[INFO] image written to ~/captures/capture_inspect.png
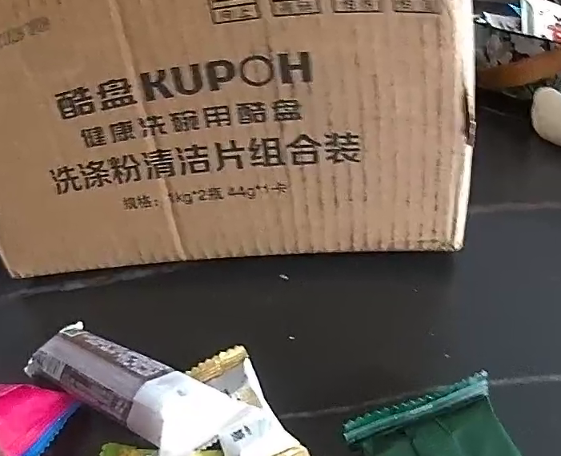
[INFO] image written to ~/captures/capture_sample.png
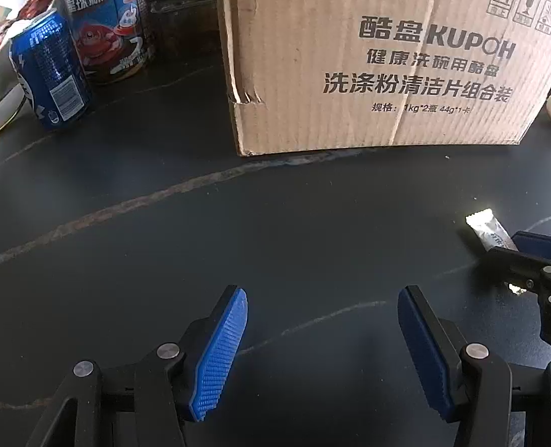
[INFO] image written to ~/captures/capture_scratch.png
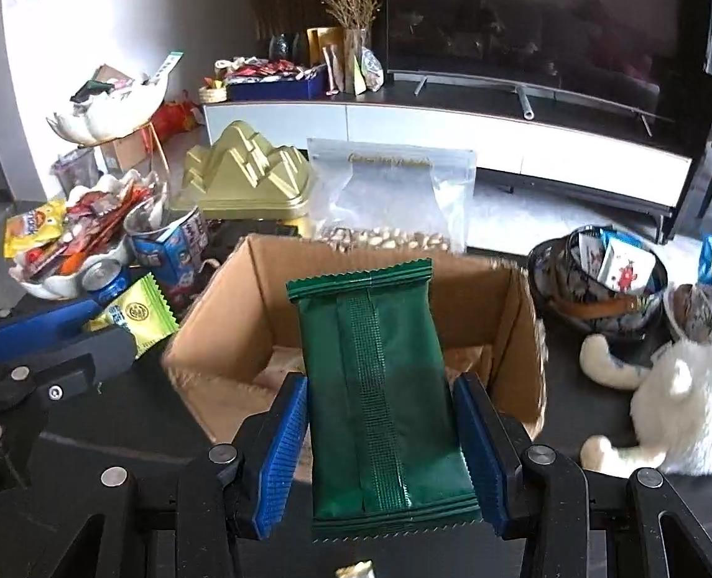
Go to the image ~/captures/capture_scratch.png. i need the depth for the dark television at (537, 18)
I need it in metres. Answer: About 1.050 m from the camera.
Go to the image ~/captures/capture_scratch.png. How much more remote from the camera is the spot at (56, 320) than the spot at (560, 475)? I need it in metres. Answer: My estimate is 0.056 m.
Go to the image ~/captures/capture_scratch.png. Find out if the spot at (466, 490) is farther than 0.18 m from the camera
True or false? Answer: False.
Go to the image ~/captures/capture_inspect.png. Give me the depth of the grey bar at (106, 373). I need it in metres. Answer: Approximately 0.158 m.
